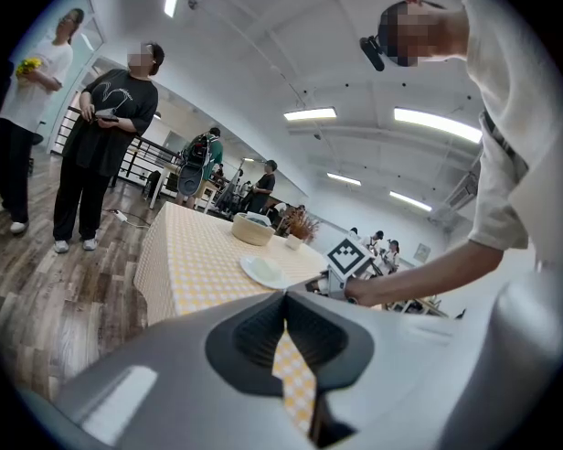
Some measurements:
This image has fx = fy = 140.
Which is further into the scene, pixel (x=256, y=285) or pixel (x=316, y=103)? Format: JSON
Answer: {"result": "pixel (x=316, y=103)"}
Depth of pixel (x=283, y=182) minus depth of pixel (x=368, y=188), in meters? Format: JSON
Answer: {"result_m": 1.03}
farther from camera: pixel (x=257, y=140) than pixel (x=338, y=232)? Format: JSON
Answer: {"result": false}
Quick one: depth of pixel (x=396, y=228), in meters? Format: JSON
Answer: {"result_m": 3.84}
how far apart pixel (x=256, y=285) and pixel (x=283, y=182)
(in meters) Format: JSON
Answer: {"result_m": 5.46}
Between pixel (x=396, y=228) and pixel (x=257, y=140), what's the distance, in meters? Format: JSON
Answer: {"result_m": 5.16}
